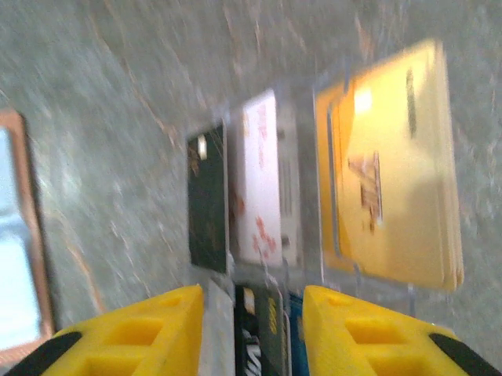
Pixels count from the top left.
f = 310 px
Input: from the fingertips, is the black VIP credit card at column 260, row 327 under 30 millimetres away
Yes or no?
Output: No
